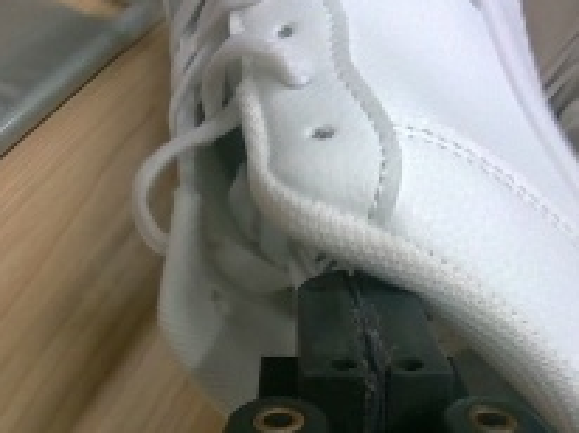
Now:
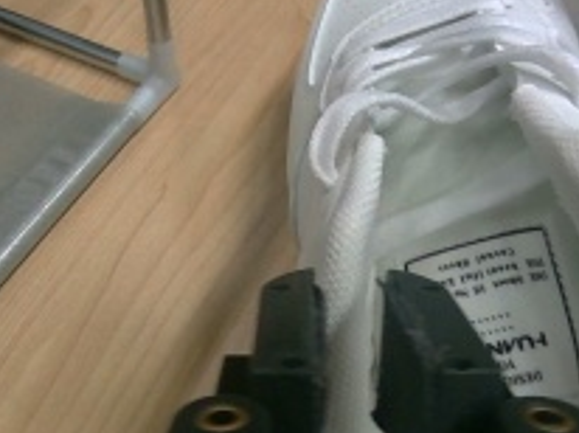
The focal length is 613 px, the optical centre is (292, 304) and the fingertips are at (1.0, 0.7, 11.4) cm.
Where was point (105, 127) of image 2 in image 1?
[92, 40]
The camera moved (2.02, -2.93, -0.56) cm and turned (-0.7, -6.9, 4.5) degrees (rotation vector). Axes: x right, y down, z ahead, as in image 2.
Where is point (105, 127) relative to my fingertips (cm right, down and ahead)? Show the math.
In image 1: (92, 40)
Lens distortion: small
With the camera's turn undone = (92, 40) rotated by (0.7, 6.9, -4.5) degrees = (151, 53)
Shift in y = 53 - 127 = -74 px
Pixels from centre = 53 - 304 = -251 px
Depth = (focal length * move down - pixels from centre * move ahead) / shift = (613 * (-2.93) - (-251) * (-0.56)) / (-74) = (-1796.09 - 140.56) / (-74) = -1936.65 / (-74) = 26.2 cm
Right of the camera = (x - centre x) * depth / focal length = (105 - 292) * 26.2 / 613 = -8.0 cm
Down from the camera = (y - centre y) * depth / focal length = (127 - 304) * 26.2 / 613 = -7.6 cm
Offset = (right, down, depth) - fingertips = (-8.0, -7.6, 26.2) - (1.0, 0.7, 11.4) = (-9.0, -8.3, 14.8) cm
If I closed now, would that point be between the fingertips? no
